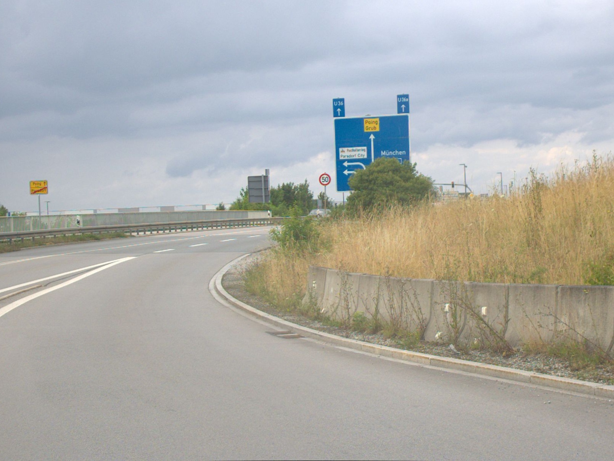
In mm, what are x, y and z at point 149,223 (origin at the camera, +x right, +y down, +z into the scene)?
(-9053, -436, 75782)

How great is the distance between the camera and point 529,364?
43.9 ft

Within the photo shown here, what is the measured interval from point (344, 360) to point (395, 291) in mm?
3162

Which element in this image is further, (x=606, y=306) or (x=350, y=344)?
(x=350, y=344)

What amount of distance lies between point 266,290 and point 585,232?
28.9ft

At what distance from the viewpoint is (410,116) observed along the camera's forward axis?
61.3 metres

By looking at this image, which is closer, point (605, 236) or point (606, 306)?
point (606, 306)

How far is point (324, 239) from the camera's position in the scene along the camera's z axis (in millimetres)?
32791

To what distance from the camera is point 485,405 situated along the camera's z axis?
10.6 m

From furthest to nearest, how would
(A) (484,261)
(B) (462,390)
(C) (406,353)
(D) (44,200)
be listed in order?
(D) (44,200)
(A) (484,261)
(C) (406,353)
(B) (462,390)

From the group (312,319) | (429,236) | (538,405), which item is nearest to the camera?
(538,405)

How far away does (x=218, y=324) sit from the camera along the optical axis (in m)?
21.1

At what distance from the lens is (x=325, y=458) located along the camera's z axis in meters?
8.35

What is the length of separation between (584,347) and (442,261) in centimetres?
663

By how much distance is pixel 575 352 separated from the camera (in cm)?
1285

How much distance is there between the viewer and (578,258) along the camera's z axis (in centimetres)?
1809

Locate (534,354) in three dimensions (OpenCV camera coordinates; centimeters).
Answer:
(237, 128, 1369)

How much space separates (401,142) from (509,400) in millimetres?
50905

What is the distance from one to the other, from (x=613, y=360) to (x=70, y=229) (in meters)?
53.1

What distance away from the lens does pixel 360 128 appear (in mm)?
62141

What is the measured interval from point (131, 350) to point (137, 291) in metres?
13.3

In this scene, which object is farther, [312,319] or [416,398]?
[312,319]

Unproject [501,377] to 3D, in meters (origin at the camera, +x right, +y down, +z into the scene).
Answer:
(1.89, 1.41, 12.79)
